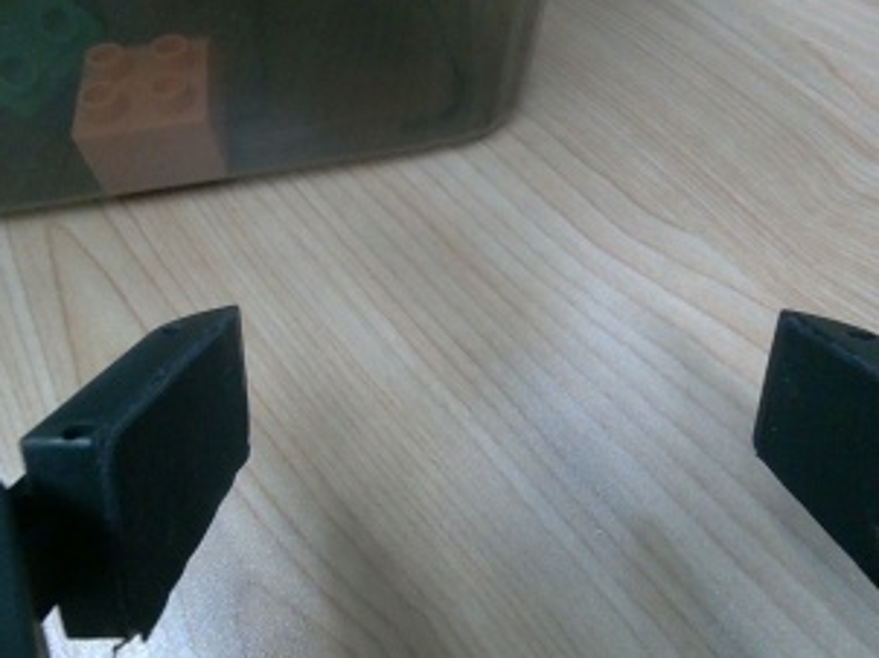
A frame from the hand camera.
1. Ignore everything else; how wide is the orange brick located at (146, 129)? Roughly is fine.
3 centimetres
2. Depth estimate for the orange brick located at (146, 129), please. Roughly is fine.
15 centimetres
